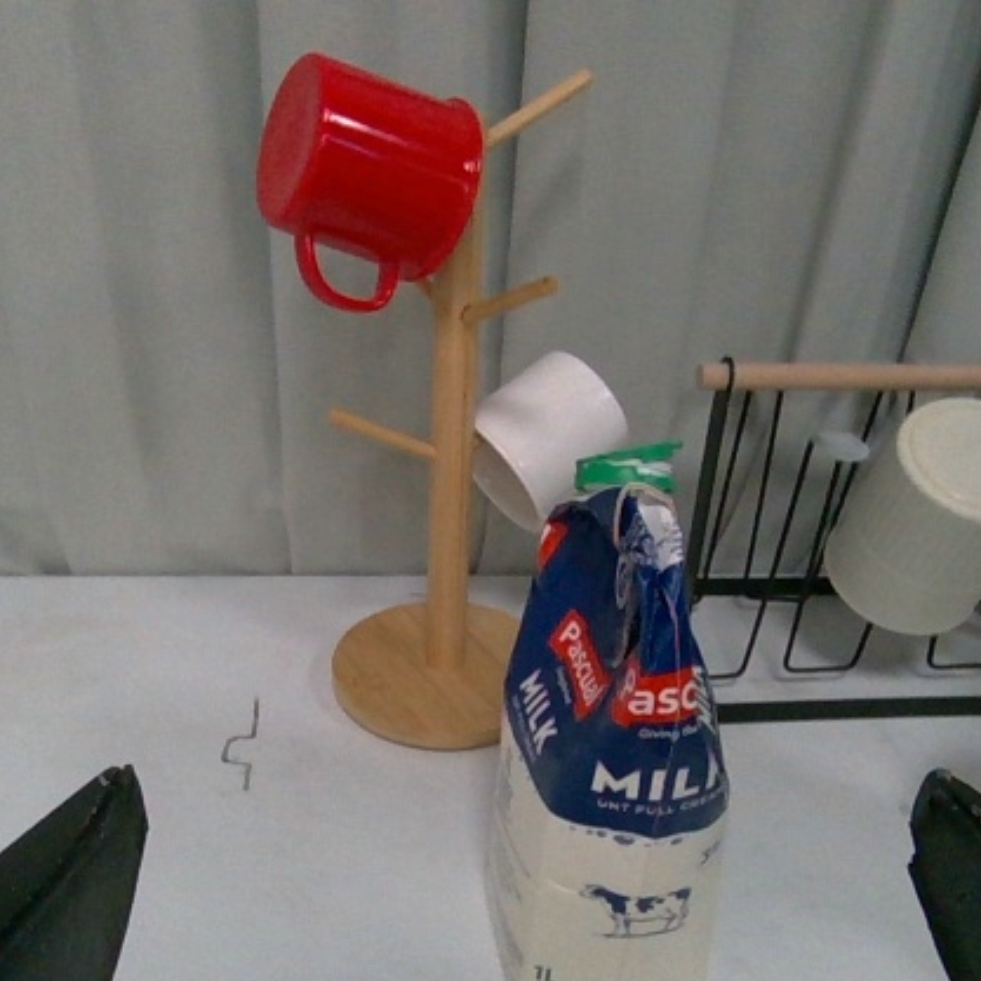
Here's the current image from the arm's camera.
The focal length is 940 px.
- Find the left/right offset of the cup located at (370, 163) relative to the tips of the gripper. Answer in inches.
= left: 1.2
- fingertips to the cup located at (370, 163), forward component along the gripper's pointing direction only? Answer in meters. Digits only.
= 0.305
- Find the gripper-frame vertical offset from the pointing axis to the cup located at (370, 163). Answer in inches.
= up: 1.1
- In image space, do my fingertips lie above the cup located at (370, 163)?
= no
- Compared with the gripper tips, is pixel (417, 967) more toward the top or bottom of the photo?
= bottom
